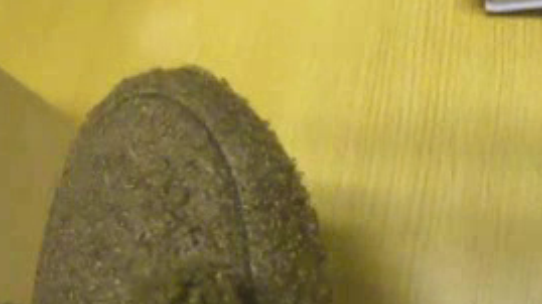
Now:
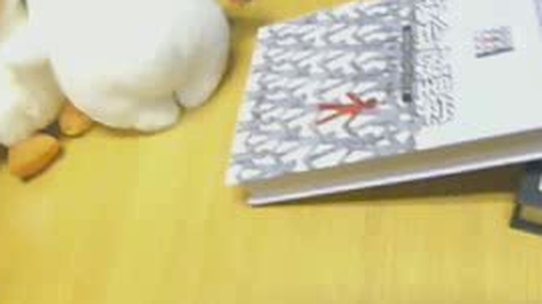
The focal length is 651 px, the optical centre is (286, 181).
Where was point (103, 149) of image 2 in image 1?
out of view
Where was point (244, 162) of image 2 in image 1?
out of view
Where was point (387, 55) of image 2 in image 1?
out of view
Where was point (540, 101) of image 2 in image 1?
out of view
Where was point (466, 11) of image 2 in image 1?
out of view
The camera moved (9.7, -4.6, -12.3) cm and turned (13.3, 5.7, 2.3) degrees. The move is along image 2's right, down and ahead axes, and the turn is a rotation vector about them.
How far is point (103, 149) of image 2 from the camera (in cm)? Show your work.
Match in image 1: out of view, so can't triangulate
Depth by eye ~ 54.1 cm
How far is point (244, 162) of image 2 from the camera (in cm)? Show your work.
Match in image 1: out of view, so can't triangulate
Depth by eye ~ 44.1 cm
